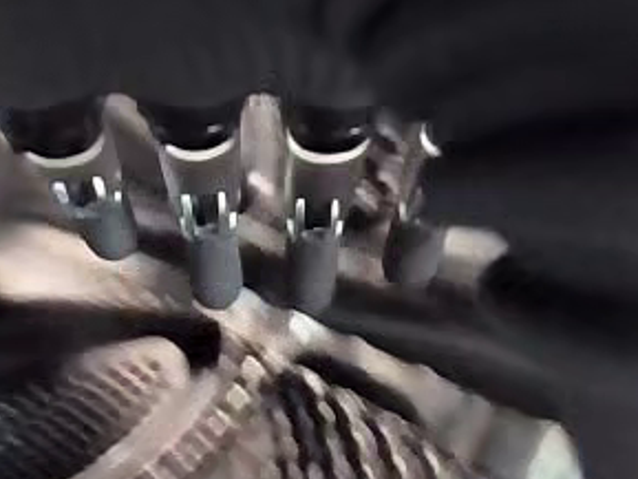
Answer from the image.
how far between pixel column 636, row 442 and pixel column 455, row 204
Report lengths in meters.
roughly 0.041 m
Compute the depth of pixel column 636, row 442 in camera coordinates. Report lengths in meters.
Roughly 0.087 m from the viewpoint.
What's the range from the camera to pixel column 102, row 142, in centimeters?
12.7 cm from the camera.
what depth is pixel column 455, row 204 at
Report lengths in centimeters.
Maybe 7.6 cm.
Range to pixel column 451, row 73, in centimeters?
Looks like 6.9 cm.
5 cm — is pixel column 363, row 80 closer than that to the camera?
no
